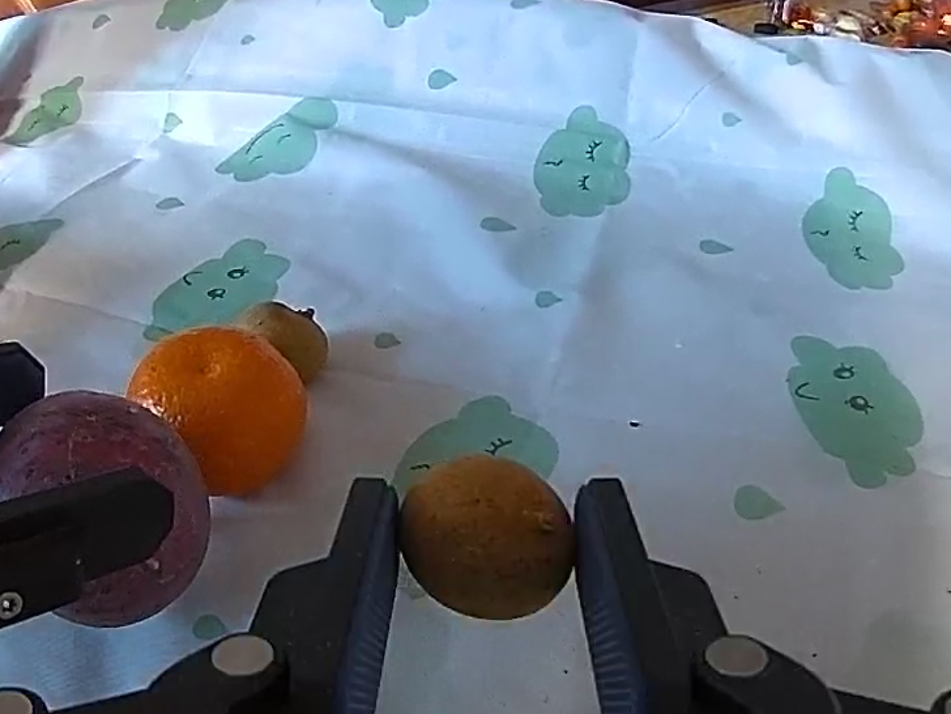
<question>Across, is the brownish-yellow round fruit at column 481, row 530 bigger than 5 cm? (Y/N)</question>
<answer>N.</answer>
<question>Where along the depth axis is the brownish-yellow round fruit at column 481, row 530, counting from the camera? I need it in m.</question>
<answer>0.112 m.</answer>
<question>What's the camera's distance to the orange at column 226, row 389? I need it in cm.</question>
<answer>19.1 cm.</answer>
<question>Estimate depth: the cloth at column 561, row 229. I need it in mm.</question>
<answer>311 mm.</answer>
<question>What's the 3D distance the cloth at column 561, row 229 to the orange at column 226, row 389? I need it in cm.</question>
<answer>16.0 cm.</answer>
